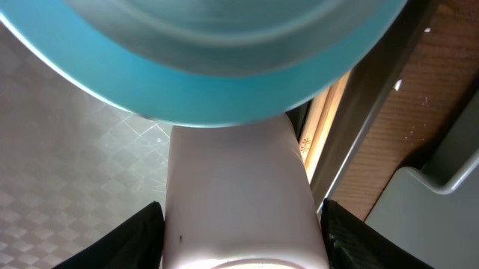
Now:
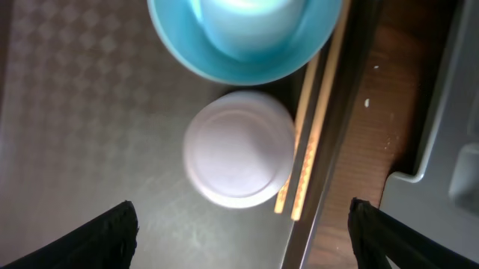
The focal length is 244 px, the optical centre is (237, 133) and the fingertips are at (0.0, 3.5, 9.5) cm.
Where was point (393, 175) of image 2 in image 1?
[406, 170]
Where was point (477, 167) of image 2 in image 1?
out of view
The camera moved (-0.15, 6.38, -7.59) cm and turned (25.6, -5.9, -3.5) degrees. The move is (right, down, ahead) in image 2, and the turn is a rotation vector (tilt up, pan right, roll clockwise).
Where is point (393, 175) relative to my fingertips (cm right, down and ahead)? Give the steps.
Match in image 1: (406, 170)
Lens distortion: small
With the camera's turn undone = (406, 170) rotated by (-25.6, 5.9, 3.5) degrees = (483, 326)
Disparity in y = 326 - 175 = 151 px
Pixels from centre = 326 - 133 = 193 px
Depth = (focal length * move down - pixels from centre * move ahead) / disparity = (244 * 6.38 - 193 * (-7.59)) / 151 = (1556.72 - (-1464.87)) / 151 = 3021.59 / 151 = 20.0 cm
Right of the camera = (x - centre x) * depth / focal length = (393 - 237) * 20.0 / 244 = 12.8 cm
Down from the camera = (y - centre y) * depth / focal length = (175 - 133) * 20.0 / 244 = 3.4 cm
From the fingertips = (right, down, depth) - fingertips = (12.8, 3.4, 20.0) - (0.0, 3.5, 9.5) = (12.8, -0.1, 10.5) cm
Between the fingers? no
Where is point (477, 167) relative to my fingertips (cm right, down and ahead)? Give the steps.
Match in image 1: out of view, so can't triangulate
Estimated depth ~ 14.3 cm
Right of the camera ~ 14.3 cm
Down from the camera ~ 2.0 cm
From the fingertips = (right, down, depth) - fingertips = (14.3, 2.0, 14.3) - (0.0, 3.5, 9.5) = (14.3, -1.5, 4.8) cm
Between the fingers? no
